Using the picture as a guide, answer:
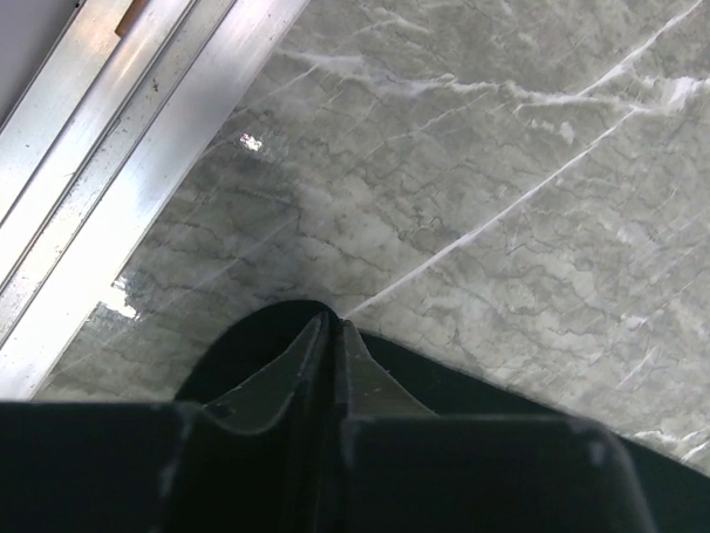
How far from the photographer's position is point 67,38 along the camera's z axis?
0.441 ft

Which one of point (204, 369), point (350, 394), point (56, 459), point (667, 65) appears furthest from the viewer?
point (667, 65)

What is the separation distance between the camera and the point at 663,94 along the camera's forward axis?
186mm

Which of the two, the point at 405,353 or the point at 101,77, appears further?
the point at 405,353

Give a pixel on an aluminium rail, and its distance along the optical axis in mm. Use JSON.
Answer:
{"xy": [120, 189], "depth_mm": 143}

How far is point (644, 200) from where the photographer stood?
201 mm

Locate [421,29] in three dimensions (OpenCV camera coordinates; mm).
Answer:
(21, -77, 149)

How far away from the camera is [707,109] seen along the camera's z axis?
195mm

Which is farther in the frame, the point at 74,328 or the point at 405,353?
the point at 405,353

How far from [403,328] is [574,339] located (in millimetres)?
90

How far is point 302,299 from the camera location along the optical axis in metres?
0.165

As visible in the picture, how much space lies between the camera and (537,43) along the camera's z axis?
163 millimetres

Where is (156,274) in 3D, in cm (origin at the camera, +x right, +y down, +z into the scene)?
(-6.4, 0.3, 14.7)

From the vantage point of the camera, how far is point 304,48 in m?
0.140

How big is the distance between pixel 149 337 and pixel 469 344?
12.6 centimetres

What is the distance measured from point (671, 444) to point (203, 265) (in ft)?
0.930

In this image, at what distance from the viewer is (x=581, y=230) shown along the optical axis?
0.639 ft

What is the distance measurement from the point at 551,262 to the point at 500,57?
3.38 inches
